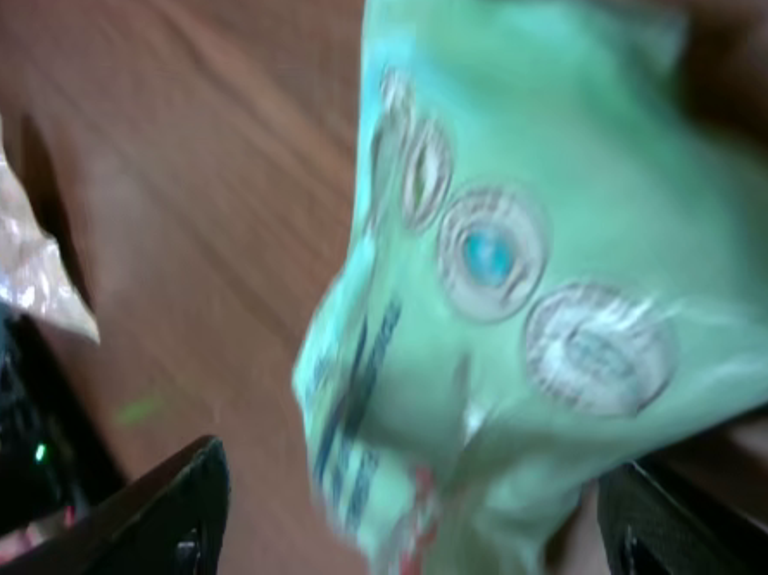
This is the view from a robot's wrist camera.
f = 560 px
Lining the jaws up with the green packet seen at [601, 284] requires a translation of 3 centimeters to the right and 4 centimeters up.
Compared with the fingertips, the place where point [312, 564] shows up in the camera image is lower.
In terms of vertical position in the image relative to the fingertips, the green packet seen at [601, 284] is further up.
